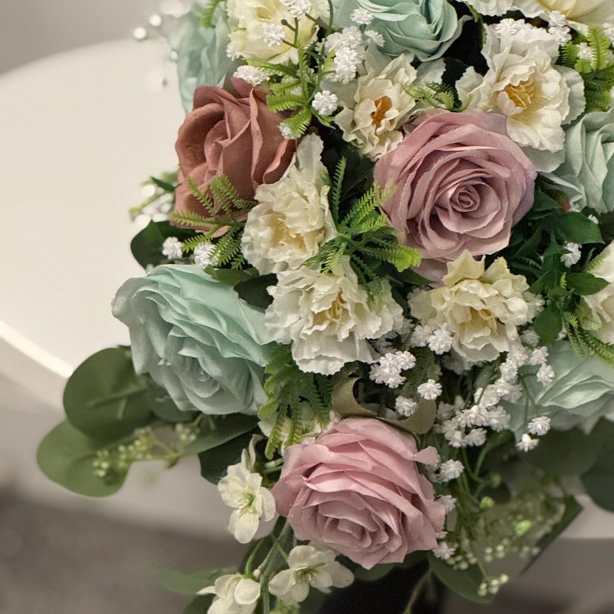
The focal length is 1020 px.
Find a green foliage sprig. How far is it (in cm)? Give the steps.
Position in the image: (363, 234)
Edge pixels: (333, 174), (380, 277)
Size in pixels = sqrt((380 - 333)**2 + (277 - 174)**2) = 113 px
True size ~ 5.1 cm
Distance from the camera = focal length * true size / size in pixels = 1020 * 5.1 / 113 = 46.0 cm
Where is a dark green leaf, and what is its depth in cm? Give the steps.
Position in the image: (107, 396)
Edge pixels: (106, 349), (108, 438)
Size in pixels = sqrt((108 - 106)**2 + (438 - 349)**2) = 89 px
True size ~ 5.5 cm
Distance from the camera = focal length * true size / size in pixels = 1020 * 5.5 / 89 = 63.0 cm
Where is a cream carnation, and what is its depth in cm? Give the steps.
Position in the image: (527, 92)
Edge pixels: (492, 28), (564, 159)
Size in pixels = sqrt((564 - 492)**2 + (159 - 28)**2) = 149 px
True size ~ 6.8 cm
Distance from the camera = focal length * true size / size in pixels = 1020 * 6.8 / 149 = 46.6 cm
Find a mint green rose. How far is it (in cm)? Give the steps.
Position in the image: (196, 339)
Edge pixels: (129, 279), (263, 402)
Size in pixels = sqrt((263 - 129)**2 + (402 - 279)**2) = 182 px
True size ~ 8.6 cm
Distance from the camera = focal length * true size / size in pixels = 1020 * 8.6 / 182 = 48.2 cm
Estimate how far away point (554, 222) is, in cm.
47.9
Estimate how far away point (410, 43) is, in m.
0.464
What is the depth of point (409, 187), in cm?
44.8
